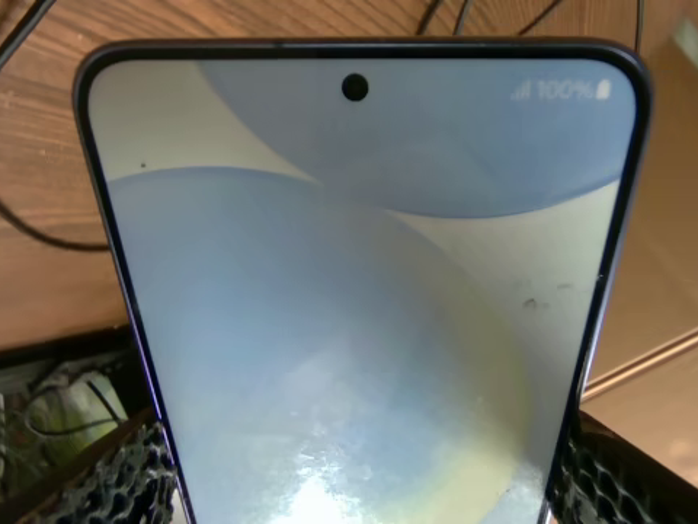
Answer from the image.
<question>Is it the point at (108, 364) or the point at (607, 227) that's farther from the camera?</question>
<answer>The point at (108, 364).</answer>
<question>whats closer to the camera the point at (198, 248) or the point at (37, 88)</question>
<answer>The point at (198, 248).</answer>
<question>What's the 3D distance the point at (607, 227) to the point at (37, 88)?</question>
<answer>9.9 in.</answer>
<question>Based on this photo, what's the distance between the point at (390, 79) and the point at (639, 157)?</question>
<answer>1.4 in.</answer>
